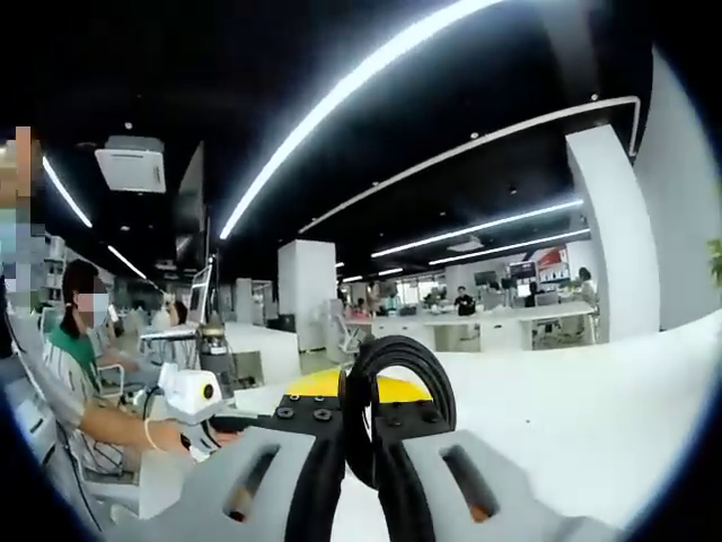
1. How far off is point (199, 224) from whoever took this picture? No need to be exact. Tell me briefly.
From the viewpoint of this photo, point (199, 224) is 0.7 metres away.
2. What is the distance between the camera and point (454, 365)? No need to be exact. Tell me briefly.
The depth of point (454, 365) is 0.8 metres.
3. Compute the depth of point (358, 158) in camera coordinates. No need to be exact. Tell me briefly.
From where the picture was taken, point (358, 158) is about 2.8 metres away.
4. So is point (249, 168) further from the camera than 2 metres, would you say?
yes
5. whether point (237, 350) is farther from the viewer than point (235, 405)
yes
